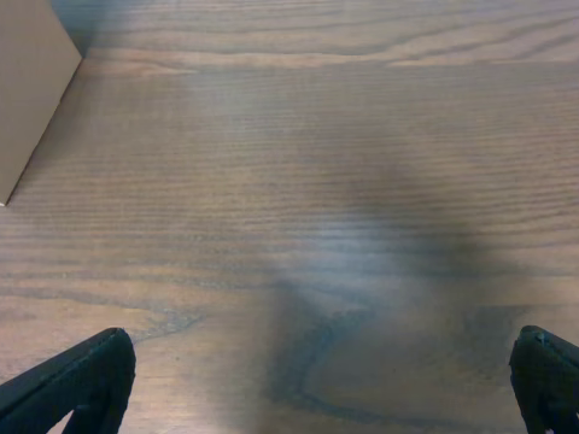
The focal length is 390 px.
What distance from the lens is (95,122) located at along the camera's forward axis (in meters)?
0.268

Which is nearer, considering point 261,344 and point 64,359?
point 64,359

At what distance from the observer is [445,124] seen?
24.5 centimetres

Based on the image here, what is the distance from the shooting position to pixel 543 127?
238 millimetres

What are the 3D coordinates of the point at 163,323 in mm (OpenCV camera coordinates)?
(-61, 52, 195)

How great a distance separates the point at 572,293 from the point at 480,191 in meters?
0.070

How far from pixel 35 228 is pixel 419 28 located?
295 mm

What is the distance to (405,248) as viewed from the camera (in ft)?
0.670

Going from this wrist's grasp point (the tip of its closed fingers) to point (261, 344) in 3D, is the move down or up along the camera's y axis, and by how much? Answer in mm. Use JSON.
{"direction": "down", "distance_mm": 25}

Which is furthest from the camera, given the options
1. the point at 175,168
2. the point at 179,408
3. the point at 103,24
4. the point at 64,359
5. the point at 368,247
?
the point at 103,24

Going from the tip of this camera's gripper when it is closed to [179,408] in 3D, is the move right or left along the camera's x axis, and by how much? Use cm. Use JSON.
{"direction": "left", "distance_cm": 5.5}

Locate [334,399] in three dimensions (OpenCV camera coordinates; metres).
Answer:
(0.020, 0.080, 0.171)

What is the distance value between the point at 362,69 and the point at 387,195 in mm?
109

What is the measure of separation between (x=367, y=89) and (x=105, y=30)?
21.6 cm

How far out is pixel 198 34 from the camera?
0.310 metres

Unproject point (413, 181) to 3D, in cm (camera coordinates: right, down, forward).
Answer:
(7.3, -2.1, 22.5)

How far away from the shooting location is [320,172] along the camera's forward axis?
0.766 ft

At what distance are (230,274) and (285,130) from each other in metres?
0.101

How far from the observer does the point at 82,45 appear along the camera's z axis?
313 mm

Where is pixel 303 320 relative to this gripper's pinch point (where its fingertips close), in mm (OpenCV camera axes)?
(0, 16, 95)

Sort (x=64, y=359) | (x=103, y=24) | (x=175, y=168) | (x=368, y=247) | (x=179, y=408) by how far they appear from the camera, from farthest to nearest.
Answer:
(x=103, y=24)
(x=175, y=168)
(x=368, y=247)
(x=179, y=408)
(x=64, y=359)

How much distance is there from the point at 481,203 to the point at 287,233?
0.364ft

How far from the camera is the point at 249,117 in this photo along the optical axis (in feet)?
0.854

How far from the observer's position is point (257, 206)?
0.739 ft

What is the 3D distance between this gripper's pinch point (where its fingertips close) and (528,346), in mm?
48

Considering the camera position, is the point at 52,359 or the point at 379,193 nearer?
the point at 52,359

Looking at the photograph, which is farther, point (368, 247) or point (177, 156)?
point (177, 156)
